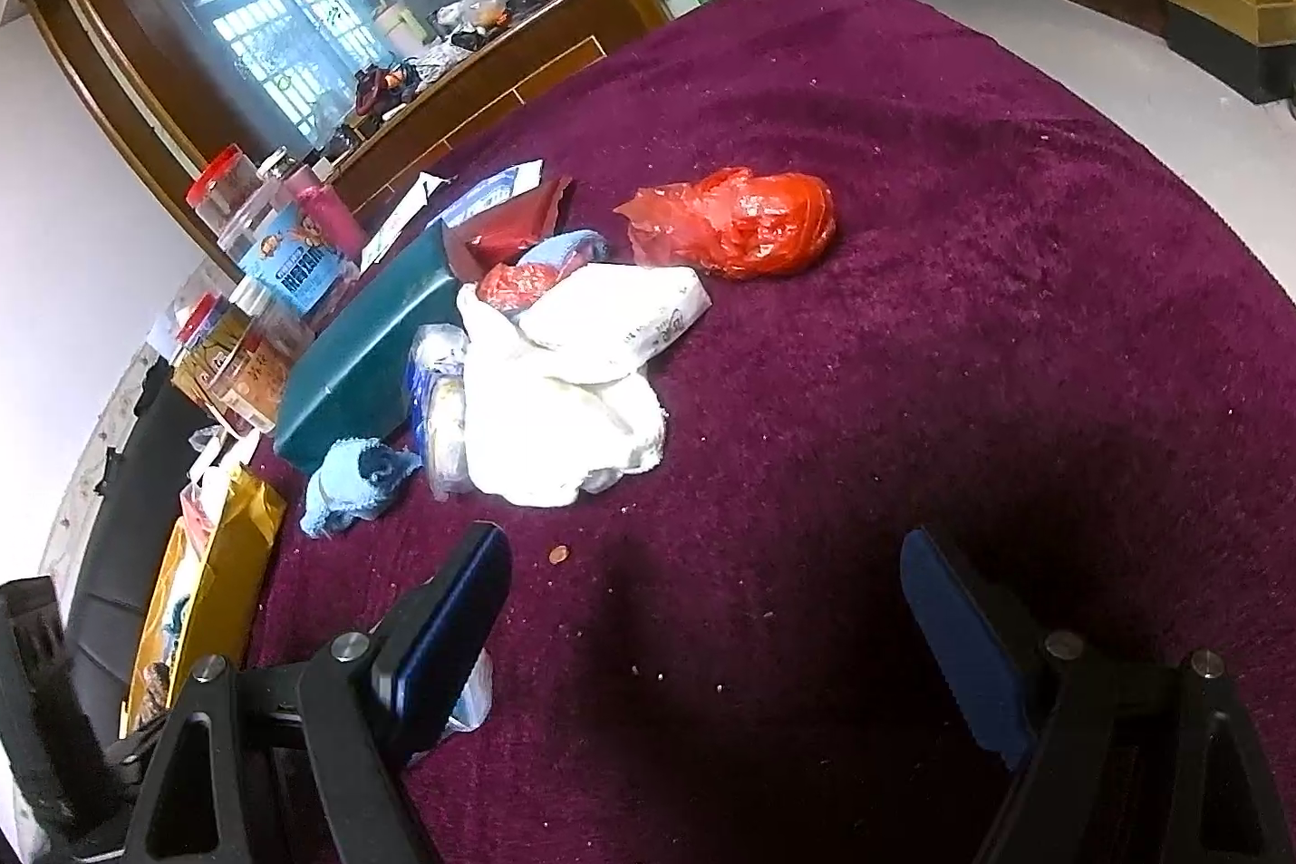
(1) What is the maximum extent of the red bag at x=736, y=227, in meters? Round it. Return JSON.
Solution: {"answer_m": 0.07}
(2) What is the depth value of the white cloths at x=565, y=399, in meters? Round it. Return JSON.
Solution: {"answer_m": 0.17}
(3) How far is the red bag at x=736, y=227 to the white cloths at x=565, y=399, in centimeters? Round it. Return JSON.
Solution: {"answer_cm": 8}
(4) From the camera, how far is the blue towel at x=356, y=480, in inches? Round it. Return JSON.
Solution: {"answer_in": 8}
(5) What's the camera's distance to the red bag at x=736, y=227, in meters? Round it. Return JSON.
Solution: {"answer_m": 0.18}
